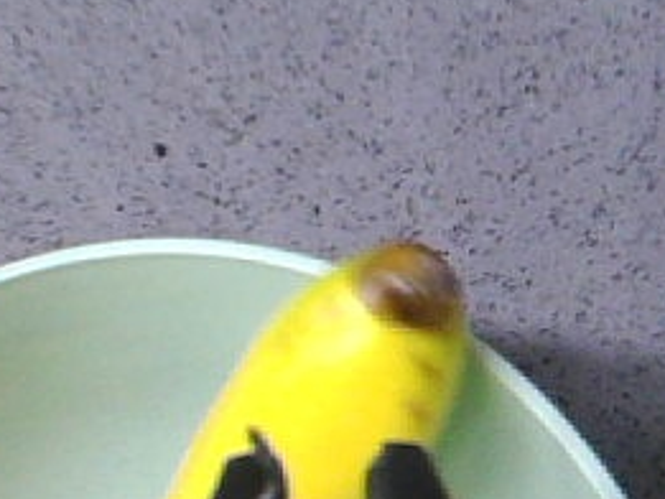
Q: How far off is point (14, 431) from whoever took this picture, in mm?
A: I'd say 269mm.
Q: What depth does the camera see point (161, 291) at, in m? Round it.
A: Somewhere near 0.25m.
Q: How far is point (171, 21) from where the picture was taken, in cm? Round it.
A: It's roughly 40cm from the lens.
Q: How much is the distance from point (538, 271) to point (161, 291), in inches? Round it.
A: ~5in
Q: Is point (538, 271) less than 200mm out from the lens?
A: No.
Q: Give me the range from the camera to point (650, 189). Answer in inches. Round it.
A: Somewhere near 13in.
